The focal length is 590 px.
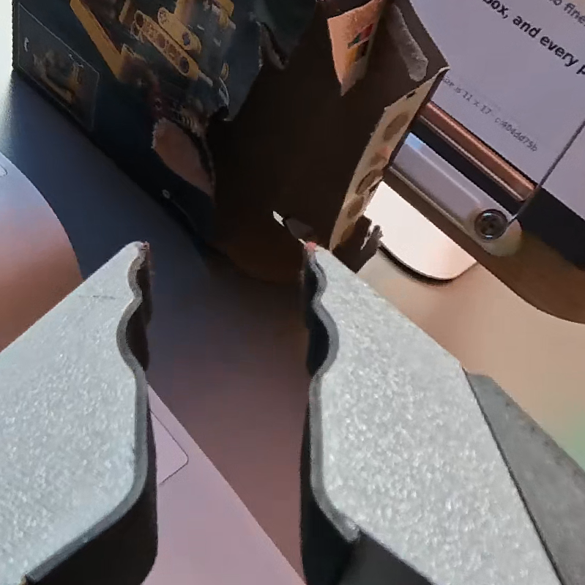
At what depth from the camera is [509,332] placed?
328 mm

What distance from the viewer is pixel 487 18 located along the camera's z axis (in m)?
0.249

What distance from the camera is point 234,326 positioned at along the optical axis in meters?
0.243

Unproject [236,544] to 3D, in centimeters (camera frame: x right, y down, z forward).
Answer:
(-1.9, 8.0, 18.4)

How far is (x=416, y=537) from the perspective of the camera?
0.070 meters

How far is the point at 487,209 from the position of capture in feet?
0.781

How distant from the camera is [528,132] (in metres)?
0.248

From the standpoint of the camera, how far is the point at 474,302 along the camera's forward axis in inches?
13.03

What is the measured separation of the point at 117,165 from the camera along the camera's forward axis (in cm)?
27.1

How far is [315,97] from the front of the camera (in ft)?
0.637
